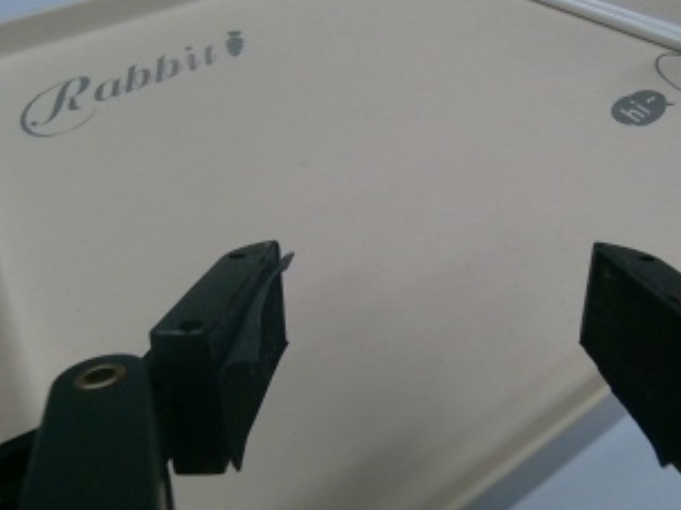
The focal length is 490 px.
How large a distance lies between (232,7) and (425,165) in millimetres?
141

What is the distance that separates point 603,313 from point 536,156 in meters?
0.125

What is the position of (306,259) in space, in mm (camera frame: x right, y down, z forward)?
(-11, 2, 175)

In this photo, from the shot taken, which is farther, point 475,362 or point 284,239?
point 284,239

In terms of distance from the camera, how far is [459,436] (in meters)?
0.141

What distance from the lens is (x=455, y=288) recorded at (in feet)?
0.546

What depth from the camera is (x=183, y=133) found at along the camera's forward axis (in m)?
0.210

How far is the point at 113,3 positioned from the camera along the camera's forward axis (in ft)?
0.809

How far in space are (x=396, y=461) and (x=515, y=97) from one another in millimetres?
165

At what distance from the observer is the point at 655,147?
7.75 inches

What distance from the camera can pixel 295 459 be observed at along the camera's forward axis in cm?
14.1

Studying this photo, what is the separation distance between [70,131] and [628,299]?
0.710ft

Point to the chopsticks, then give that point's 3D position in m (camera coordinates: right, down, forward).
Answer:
(679, 32), at (0.174, -0.114, 0.232)

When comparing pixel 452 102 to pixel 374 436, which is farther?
pixel 452 102

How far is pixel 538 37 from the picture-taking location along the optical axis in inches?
9.39

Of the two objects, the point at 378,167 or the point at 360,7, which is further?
the point at 360,7

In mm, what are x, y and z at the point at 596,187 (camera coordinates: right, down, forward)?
(103, -27, 187)

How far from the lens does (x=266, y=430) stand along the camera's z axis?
0.145 metres

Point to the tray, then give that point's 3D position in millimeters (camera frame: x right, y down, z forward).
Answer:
(362, 151), at (10, -43, 201)
